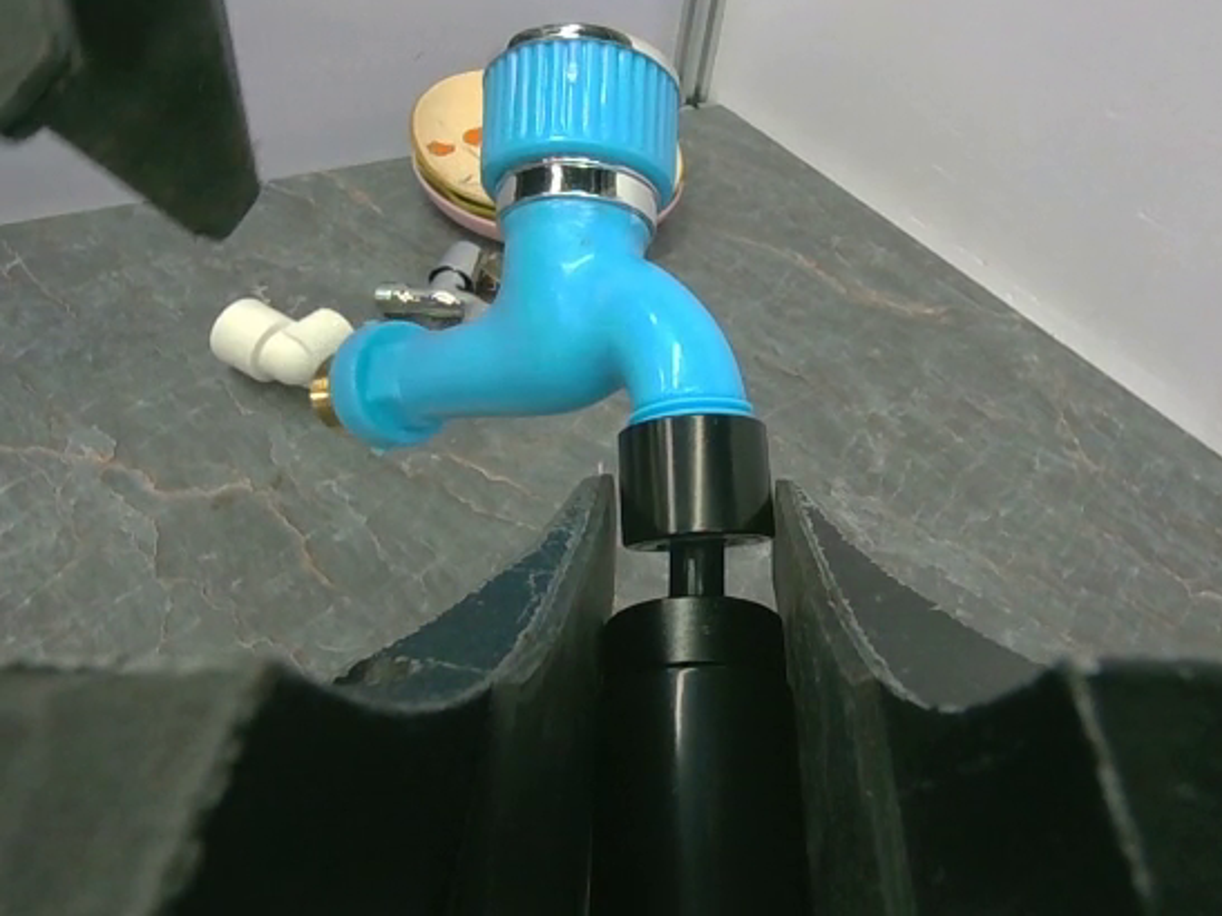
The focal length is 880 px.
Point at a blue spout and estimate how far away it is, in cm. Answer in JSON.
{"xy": [588, 322], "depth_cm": 14.5}
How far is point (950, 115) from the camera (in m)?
0.70
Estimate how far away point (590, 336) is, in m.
0.14
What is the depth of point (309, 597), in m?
0.38
